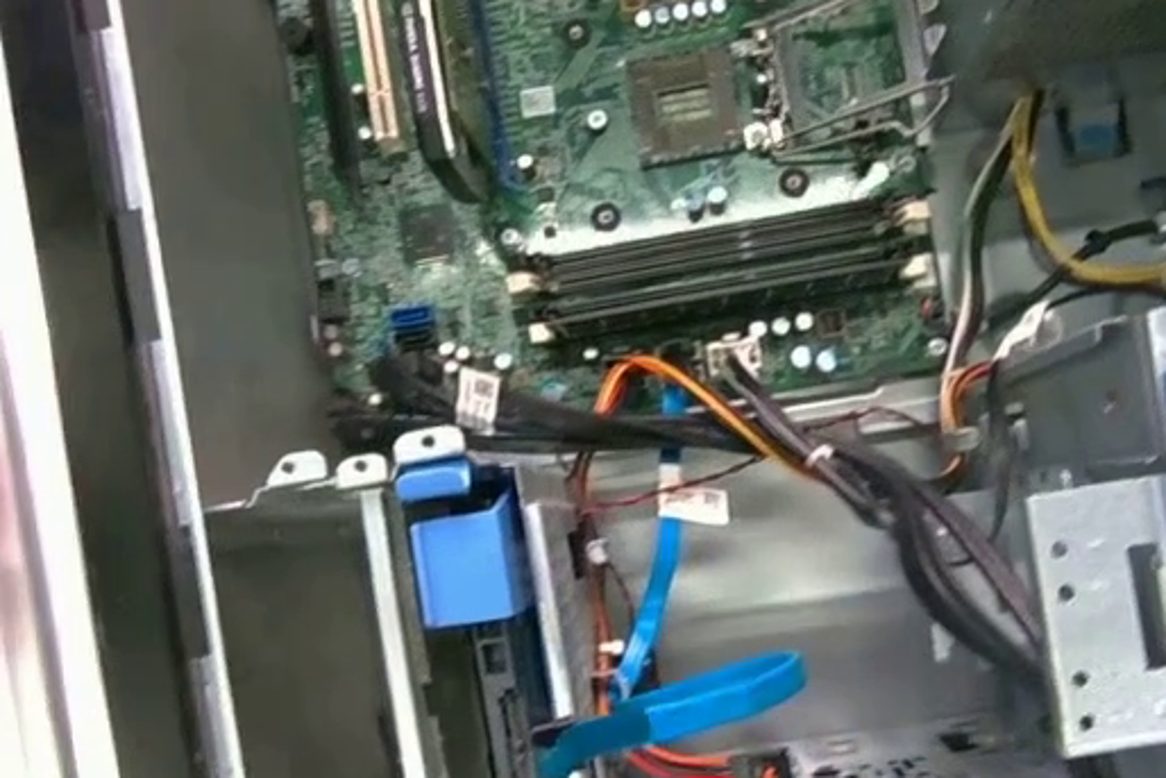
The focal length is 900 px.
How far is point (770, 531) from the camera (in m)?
0.37
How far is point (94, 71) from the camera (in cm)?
21.4
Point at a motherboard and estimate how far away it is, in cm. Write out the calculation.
Location: (713, 96)
Edges: (307, 181), (928, 181)
Apparent size = 928 - 307 = 621 px
Real size ~ 25.0 cm
Depth = focal length * real size / apparent size = 900 * 25.0 / 621 = 36.2 cm
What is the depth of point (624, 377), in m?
0.33
